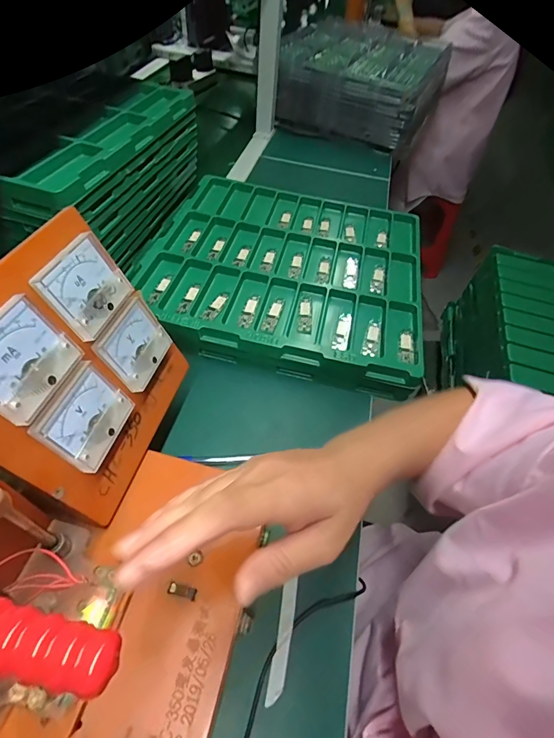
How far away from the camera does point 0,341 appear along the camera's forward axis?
23.1cm

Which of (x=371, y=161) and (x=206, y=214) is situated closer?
(x=206, y=214)

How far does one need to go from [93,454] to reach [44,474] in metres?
0.03

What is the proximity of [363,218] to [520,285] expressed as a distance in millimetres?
301

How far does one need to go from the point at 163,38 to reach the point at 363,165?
2.870 ft

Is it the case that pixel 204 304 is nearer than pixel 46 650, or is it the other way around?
pixel 46 650

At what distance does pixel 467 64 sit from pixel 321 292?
118.7 centimetres

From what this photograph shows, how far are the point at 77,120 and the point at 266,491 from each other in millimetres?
647

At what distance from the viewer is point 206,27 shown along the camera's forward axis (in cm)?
115.6

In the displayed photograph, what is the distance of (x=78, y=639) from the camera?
0.425ft

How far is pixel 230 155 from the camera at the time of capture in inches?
33.42

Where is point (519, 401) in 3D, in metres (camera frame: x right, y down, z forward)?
(0.202, 0.027, 0.309)

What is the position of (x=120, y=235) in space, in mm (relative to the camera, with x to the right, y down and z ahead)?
(-227, -193, 537)

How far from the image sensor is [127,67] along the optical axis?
1.01 metres

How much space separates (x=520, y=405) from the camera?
0.989 ft

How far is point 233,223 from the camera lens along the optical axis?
598 millimetres

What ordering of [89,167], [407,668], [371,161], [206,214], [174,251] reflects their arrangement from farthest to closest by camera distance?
[371,161] > [206,214] > [174,251] > [89,167] > [407,668]

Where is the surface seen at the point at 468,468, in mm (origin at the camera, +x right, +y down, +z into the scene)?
(149, 77, 289)

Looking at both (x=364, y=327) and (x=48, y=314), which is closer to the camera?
(x=48, y=314)

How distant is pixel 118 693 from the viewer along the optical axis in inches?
10.23

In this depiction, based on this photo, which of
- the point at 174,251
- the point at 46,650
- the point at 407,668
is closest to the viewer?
the point at 46,650

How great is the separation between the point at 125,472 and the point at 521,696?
295 millimetres

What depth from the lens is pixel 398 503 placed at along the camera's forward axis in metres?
0.56
